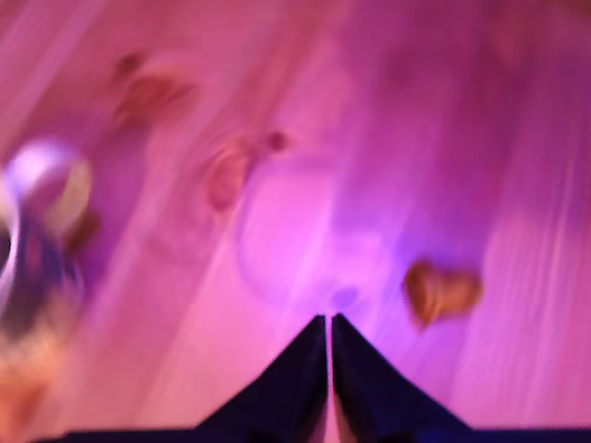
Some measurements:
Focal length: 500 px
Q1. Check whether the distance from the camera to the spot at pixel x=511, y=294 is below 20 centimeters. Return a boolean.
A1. False

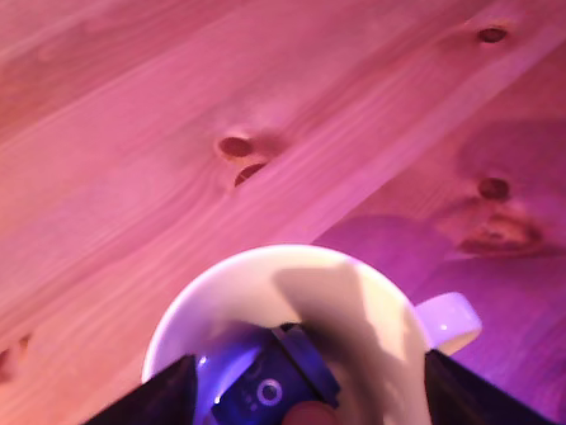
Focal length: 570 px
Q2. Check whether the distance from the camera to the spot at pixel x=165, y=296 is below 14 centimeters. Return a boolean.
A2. False

